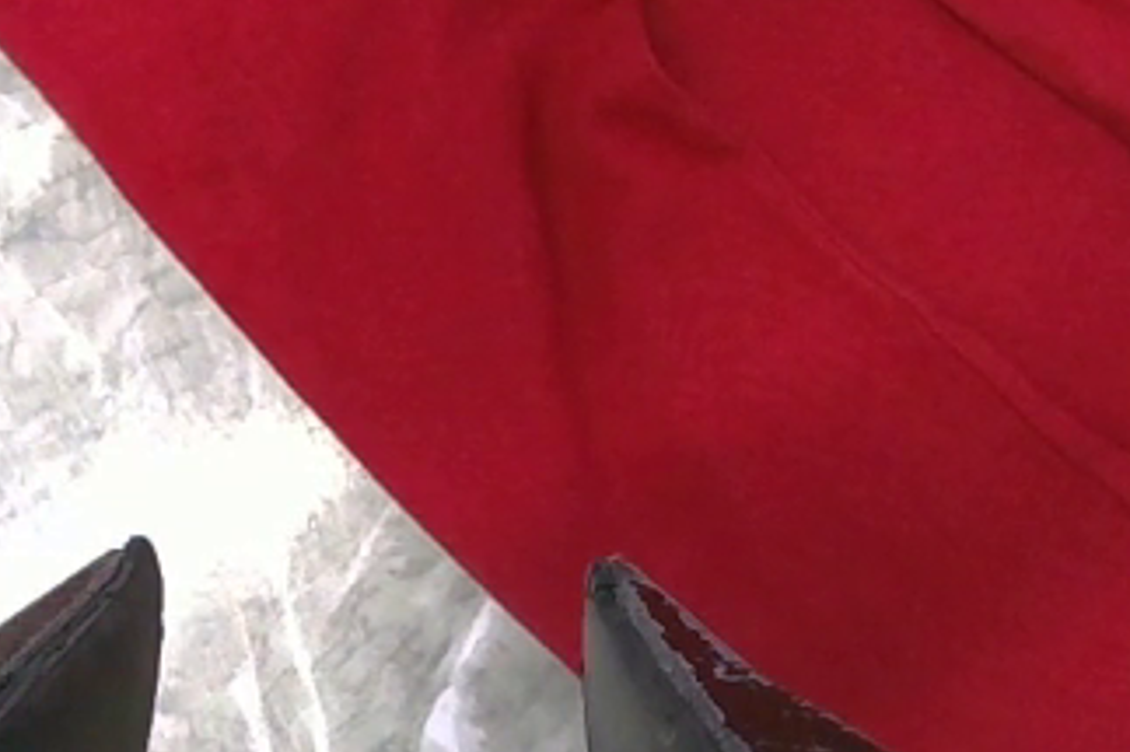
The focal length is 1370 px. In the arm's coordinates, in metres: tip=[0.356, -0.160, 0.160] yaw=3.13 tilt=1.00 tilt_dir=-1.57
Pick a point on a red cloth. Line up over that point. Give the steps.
Red cloth: at (981, 243)
Where the gripper would land: (405, 586)
Error right in the picture ≈ 0.121 m
Error up in the picture ≈ 0.074 m
Picture right, in the arm's axes = (cos(yaw), sin(yaw)) = (cos(3.13), sin(3.13)) = (-1.000, 0.012)
Picture up, in the arm's axes = (-sin(yaw), cos(yaw)) = (-0.012, -1.000)
Move = error right × picture right + error up × picture up = 0.121 × (-1.000, 0.012) + 0.074 × (-0.012, -1.000) = (-0.122, -0.073) m
Goal = tip + move = (0.356, -0.160) + (-0.122, -0.073) = (0.234, -0.233) m
Distance to move = √((-0.122)² + (-0.073)²) = 0.142 m
Lined up before the move (within 0.02 m)? 0.142 ≥ 0.02, so no
